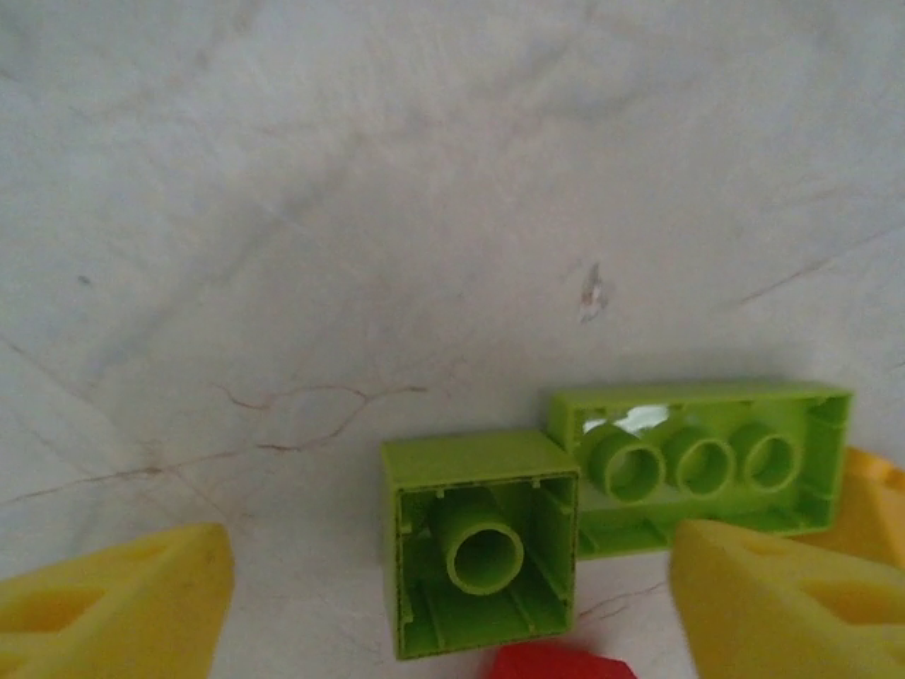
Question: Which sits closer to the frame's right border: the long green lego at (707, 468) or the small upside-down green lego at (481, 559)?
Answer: The long green lego

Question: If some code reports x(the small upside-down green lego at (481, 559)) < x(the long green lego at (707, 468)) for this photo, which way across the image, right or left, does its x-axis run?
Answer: Right

